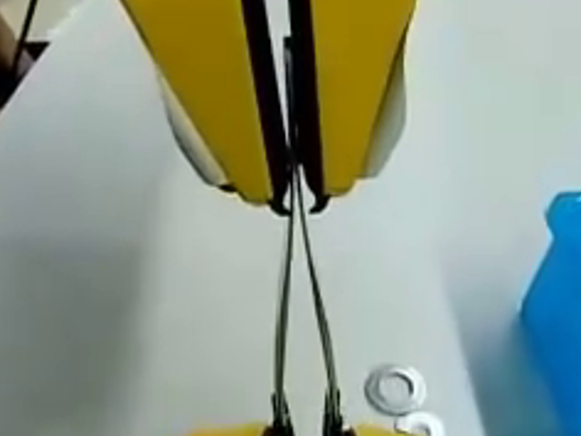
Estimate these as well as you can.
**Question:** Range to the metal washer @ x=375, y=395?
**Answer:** 16 centimeters

